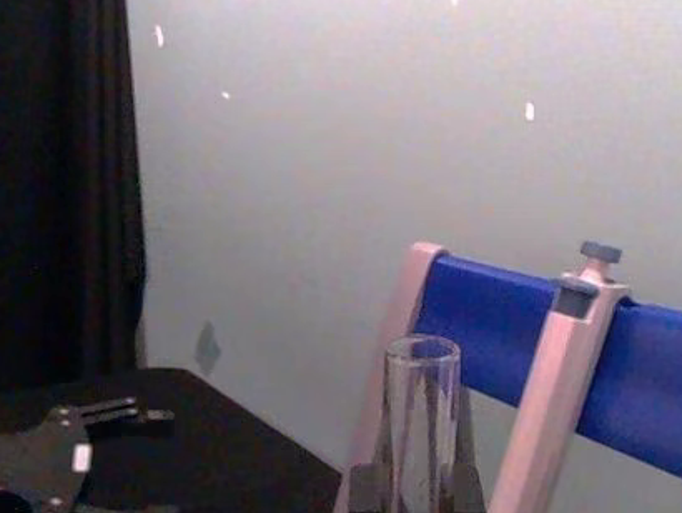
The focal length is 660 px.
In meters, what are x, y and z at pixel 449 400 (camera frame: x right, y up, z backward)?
(0.023, -0.031, -0.137)

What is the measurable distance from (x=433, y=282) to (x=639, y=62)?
0.18m

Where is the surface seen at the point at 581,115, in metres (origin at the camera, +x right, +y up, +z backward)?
(0.160, 0.093, -0.428)

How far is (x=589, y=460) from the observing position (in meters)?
0.44

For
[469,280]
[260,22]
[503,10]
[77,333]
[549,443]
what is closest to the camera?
[549,443]

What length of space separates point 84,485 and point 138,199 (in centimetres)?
65.7

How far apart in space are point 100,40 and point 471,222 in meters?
0.68

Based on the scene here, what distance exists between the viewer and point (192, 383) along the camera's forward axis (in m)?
0.88

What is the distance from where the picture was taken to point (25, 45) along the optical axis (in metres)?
0.92

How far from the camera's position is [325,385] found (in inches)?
27.02

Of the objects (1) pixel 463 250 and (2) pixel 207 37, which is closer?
(1) pixel 463 250

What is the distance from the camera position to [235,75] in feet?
2.50

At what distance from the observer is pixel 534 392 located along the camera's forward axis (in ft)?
0.95

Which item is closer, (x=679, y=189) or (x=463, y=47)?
(x=679, y=189)

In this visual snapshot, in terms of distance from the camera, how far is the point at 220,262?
2.732ft

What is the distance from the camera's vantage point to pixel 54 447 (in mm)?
400

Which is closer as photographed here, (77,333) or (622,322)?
(622,322)

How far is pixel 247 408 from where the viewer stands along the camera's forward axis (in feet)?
2.66

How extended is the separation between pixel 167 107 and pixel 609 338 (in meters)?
0.74

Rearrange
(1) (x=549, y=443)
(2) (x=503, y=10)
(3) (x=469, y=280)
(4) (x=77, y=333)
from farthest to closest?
(4) (x=77, y=333), (2) (x=503, y=10), (3) (x=469, y=280), (1) (x=549, y=443)

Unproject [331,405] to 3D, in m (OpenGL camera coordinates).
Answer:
(-0.009, -0.155, -0.678)

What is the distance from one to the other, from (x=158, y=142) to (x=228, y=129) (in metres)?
0.19

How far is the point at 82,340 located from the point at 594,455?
0.79 m
